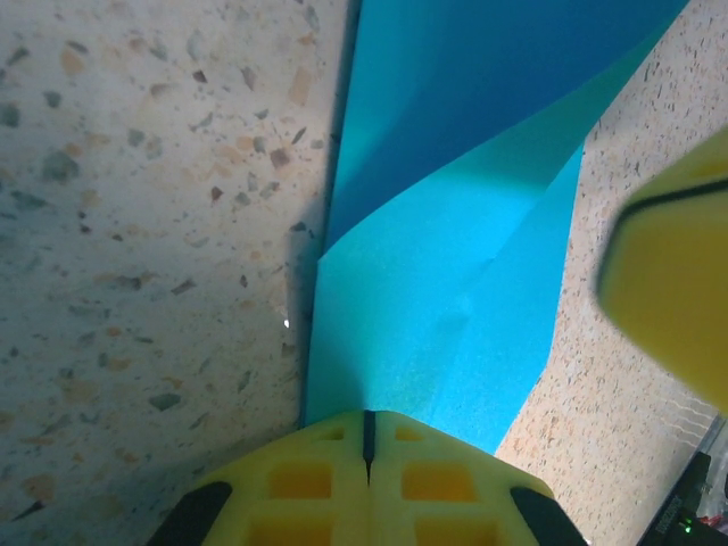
vertical gripper-frame offset to the paper @ (444, 296)?

Up by 2.2 centimetres

How far do I shift left or right to line up with the paper @ (444, 296)?

Right by 1.7 centimetres

Give the along-axis distance from the fingertip plane to the paper @ (444, 296).

2.0 centimetres

